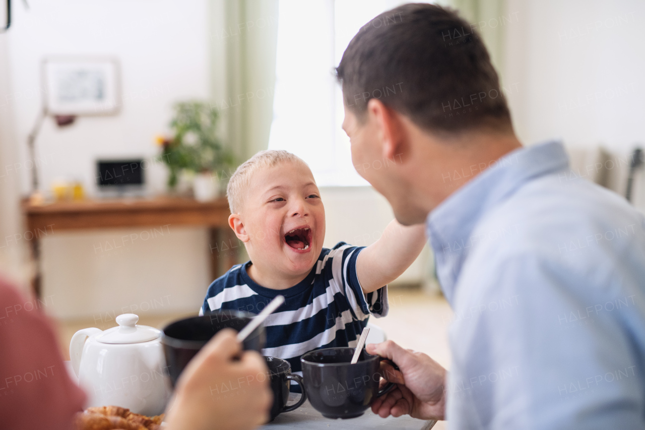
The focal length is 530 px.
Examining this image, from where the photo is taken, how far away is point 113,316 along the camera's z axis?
404cm

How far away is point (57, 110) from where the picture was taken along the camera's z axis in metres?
3.90

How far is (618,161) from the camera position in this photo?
10.8ft

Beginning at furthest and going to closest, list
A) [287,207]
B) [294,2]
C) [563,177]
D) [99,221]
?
[294,2]
[99,221]
[287,207]
[563,177]

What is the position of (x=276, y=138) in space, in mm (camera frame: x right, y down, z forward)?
(-384, -638, 4406)

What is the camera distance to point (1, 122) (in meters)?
3.79

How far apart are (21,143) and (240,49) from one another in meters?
1.75

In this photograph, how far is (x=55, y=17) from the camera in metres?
3.87

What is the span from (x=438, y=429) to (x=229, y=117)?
278 centimetres

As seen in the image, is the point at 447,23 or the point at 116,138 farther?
the point at 116,138

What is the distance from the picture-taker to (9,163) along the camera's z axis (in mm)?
3848

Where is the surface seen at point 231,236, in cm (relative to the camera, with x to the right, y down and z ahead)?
(-69, 16, 400)

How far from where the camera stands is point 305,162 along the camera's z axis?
4.37 feet

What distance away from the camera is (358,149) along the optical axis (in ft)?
2.83

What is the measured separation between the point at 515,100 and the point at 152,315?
11.5 feet

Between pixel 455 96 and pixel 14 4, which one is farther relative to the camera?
pixel 14 4

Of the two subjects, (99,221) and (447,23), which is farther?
(99,221)

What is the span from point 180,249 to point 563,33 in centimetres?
330

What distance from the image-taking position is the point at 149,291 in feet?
13.6

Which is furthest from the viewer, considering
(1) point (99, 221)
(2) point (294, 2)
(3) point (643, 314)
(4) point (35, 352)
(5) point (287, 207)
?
(2) point (294, 2)

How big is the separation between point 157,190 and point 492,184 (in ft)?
12.3

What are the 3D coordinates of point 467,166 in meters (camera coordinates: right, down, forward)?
(0.20, -0.07, 0.75)

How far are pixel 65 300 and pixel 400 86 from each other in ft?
12.9
